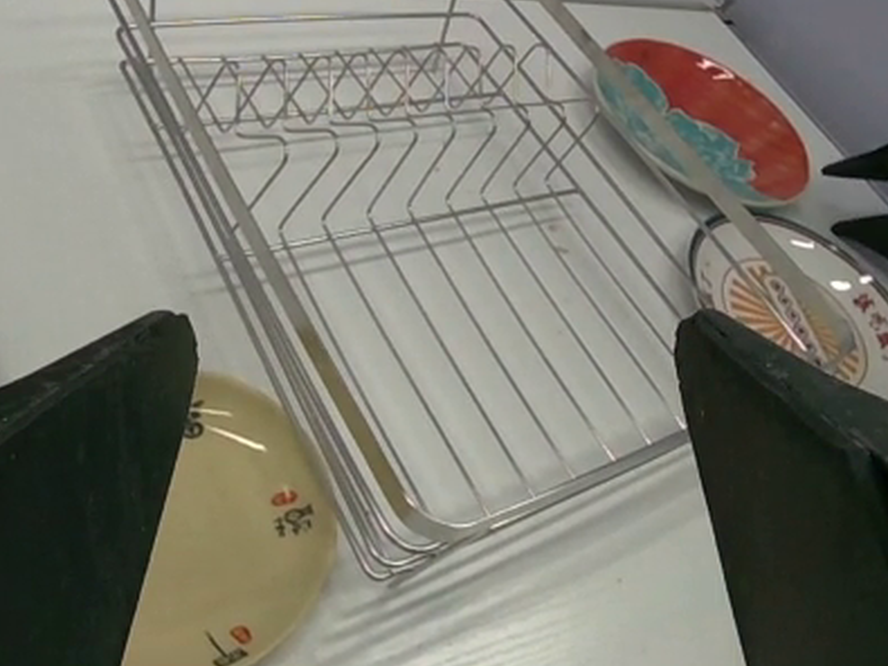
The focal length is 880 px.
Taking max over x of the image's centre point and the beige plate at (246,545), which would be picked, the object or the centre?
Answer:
the centre
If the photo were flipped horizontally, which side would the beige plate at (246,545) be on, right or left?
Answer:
right
